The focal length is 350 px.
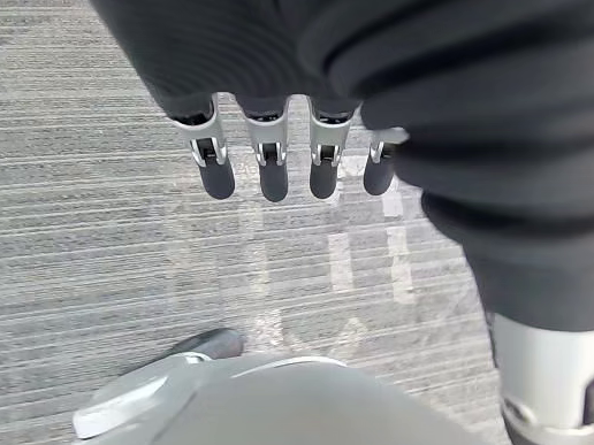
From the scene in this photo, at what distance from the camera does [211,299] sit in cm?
59.9

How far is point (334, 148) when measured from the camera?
165 millimetres

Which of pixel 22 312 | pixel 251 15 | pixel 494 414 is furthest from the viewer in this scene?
pixel 494 414

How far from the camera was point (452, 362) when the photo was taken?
654mm

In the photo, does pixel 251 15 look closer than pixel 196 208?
Yes

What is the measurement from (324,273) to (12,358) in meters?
0.484

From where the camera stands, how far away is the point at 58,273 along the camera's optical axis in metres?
0.567

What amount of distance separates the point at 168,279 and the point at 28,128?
0.322 meters

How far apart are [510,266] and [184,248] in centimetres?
58.6

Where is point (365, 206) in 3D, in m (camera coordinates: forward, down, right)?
(0.673, -0.032, 0.134)

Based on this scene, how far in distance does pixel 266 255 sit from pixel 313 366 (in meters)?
0.440

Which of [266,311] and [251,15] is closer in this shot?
[251,15]

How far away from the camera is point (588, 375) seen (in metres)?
0.066

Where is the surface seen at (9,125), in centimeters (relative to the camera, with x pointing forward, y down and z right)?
(59.0, -15.0, -44.6)

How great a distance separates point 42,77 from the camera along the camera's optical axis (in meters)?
0.608

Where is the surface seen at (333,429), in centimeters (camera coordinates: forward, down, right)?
(12.8, 7.8, 1.4)

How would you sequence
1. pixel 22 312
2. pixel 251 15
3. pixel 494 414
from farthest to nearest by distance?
pixel 494 414 → pixel 22 312 → pixel 251 15

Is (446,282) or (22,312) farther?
(446,282)

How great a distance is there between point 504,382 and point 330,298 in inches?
22.13

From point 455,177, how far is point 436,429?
0.101m

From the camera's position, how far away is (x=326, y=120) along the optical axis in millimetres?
141

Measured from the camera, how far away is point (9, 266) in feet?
1.833

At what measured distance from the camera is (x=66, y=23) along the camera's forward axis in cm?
62.6
